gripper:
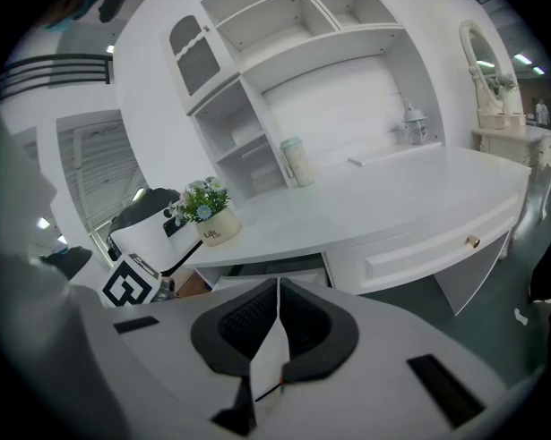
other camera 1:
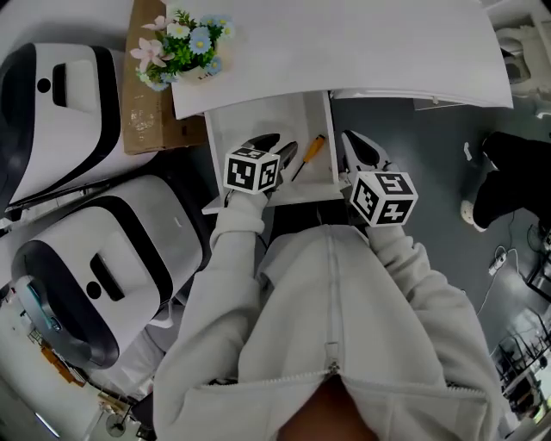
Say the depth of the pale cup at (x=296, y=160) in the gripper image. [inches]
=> 18.5
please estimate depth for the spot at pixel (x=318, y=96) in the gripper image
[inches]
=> 19.4
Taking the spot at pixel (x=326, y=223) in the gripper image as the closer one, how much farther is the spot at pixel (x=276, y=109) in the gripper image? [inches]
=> 13.1
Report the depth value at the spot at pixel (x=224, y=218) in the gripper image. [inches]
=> 14.1
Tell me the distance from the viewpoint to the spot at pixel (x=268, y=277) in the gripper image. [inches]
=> 13.7
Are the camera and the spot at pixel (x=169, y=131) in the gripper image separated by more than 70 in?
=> no
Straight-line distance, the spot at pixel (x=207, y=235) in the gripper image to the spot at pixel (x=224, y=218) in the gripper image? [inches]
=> 2.7
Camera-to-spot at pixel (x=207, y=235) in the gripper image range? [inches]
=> 14.0
